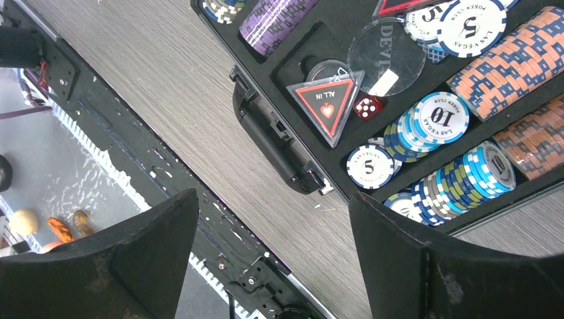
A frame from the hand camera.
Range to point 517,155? 19.0 centimeters
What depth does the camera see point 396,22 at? 21.4 centimeters
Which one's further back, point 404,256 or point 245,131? Point 245,131
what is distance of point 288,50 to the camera 25.8 centimeters
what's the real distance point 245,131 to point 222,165 6.0 centimeters
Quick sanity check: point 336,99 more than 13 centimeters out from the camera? Yes
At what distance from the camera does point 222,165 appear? 38.4 centimeters
